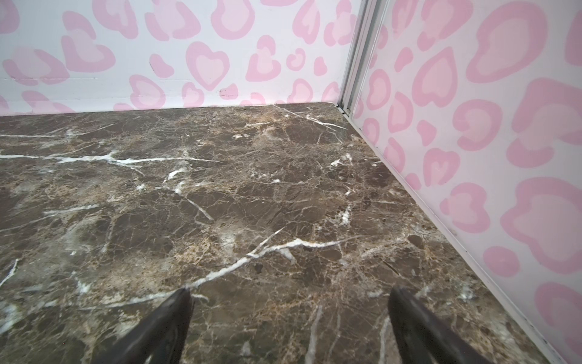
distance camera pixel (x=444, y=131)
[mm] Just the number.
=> 295
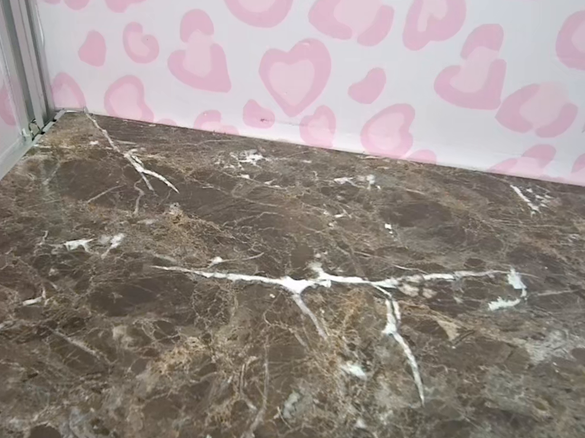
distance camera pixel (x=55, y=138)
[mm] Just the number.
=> 370
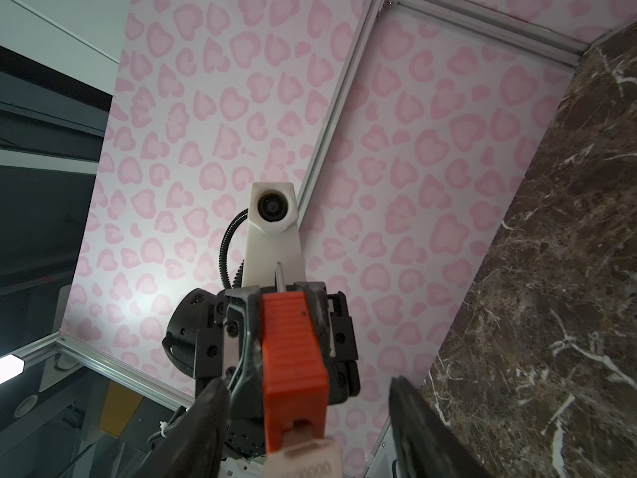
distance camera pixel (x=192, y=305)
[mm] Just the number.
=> 241
